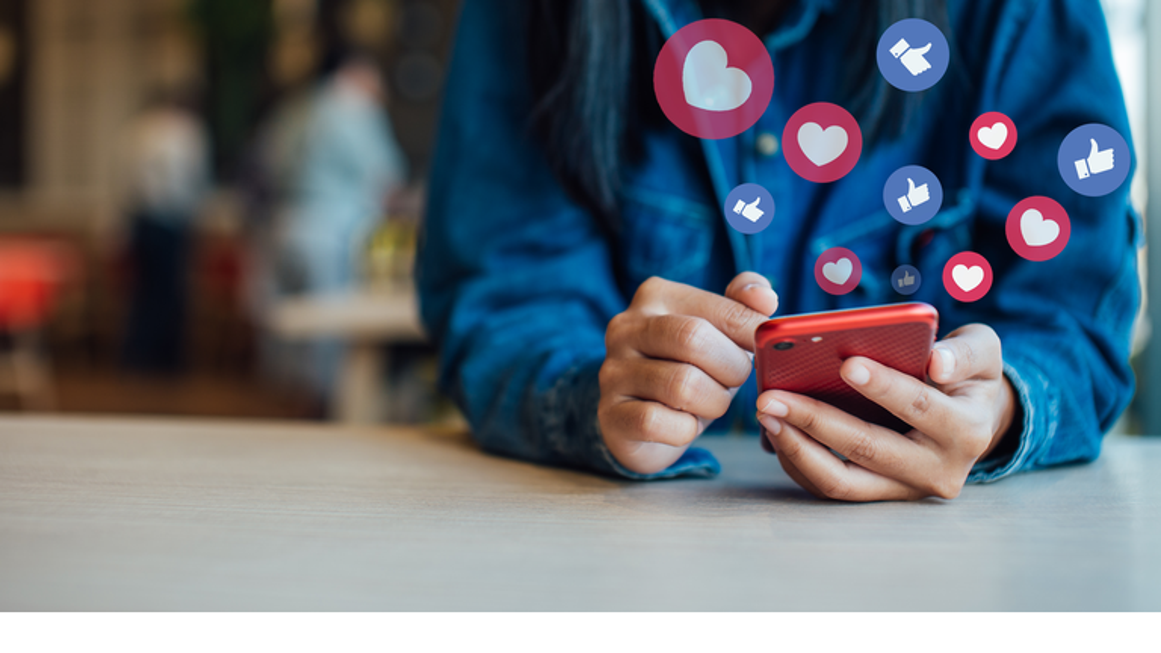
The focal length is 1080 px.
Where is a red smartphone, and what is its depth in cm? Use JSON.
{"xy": [841, 340], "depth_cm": 46.6}
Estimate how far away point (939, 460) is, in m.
0.499
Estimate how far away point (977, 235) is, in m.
0.644
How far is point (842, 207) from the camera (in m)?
0.666
